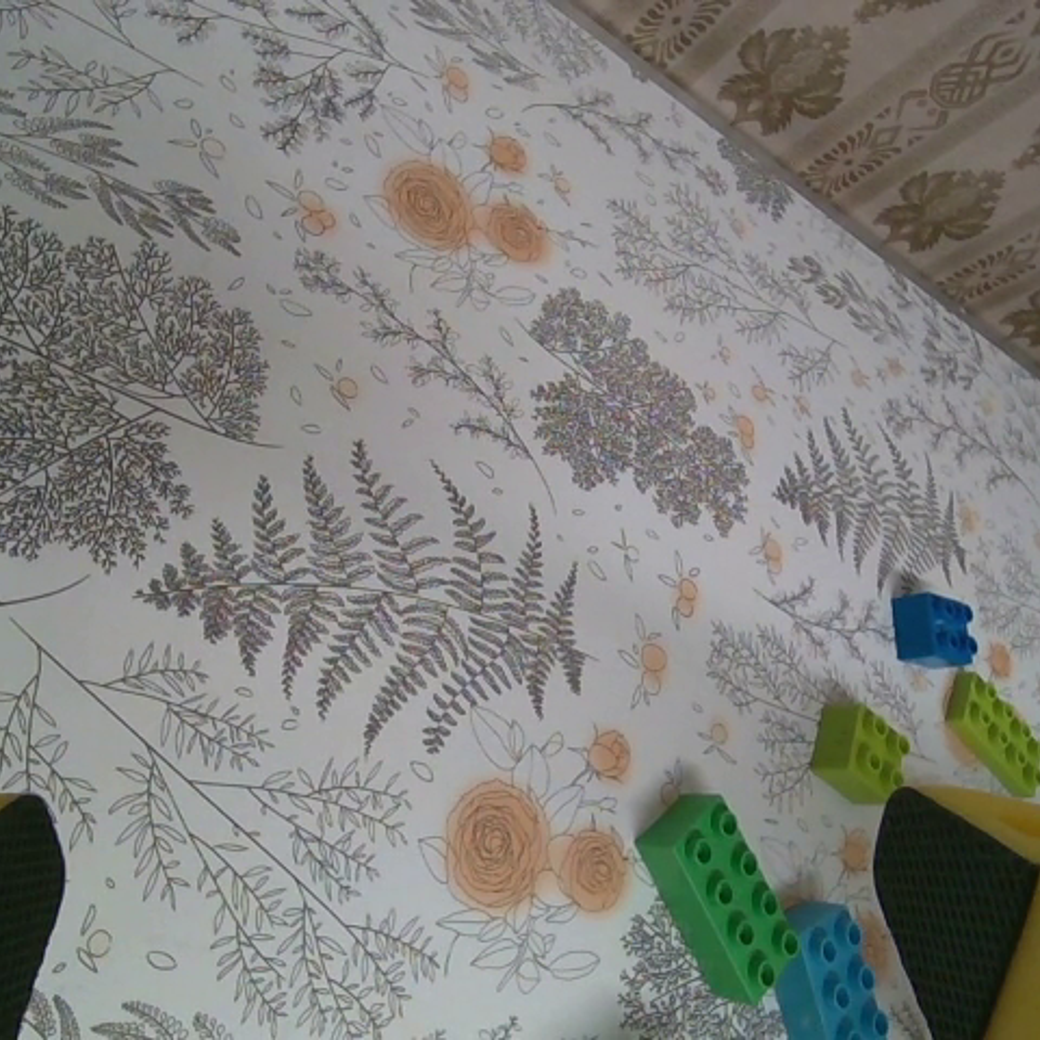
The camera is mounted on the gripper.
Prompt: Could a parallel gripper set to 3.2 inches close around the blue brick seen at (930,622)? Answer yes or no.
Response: Yes

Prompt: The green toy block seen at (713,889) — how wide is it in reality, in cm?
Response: 3.5 centimeters

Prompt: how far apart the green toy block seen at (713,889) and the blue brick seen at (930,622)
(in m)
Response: 0.198 meters

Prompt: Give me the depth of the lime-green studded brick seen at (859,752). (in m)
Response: 0.350 meters

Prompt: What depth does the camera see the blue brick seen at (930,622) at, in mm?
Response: 403 millimeters

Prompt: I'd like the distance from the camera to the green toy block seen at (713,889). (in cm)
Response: 28.8 centimeters

